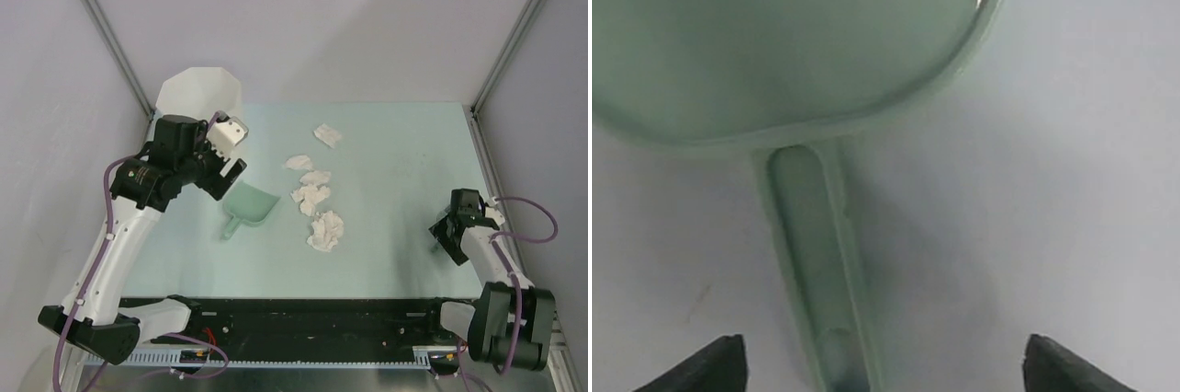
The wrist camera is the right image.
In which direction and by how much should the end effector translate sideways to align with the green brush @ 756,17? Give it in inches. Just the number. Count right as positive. -1.2
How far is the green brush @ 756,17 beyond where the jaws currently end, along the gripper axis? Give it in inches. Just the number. 2.3
